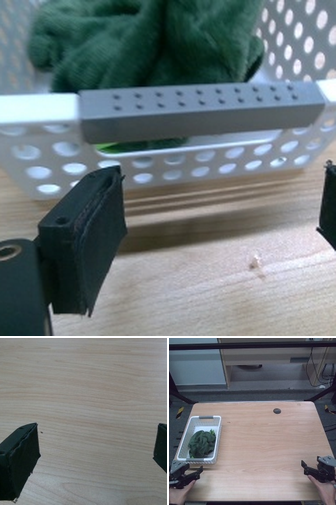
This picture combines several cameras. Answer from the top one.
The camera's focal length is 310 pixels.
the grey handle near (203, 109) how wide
1.6 centimetres

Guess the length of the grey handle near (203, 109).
7.9 centimetres

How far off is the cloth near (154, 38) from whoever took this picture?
13.9 centimetres

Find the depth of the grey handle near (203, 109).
9.4 centimetres

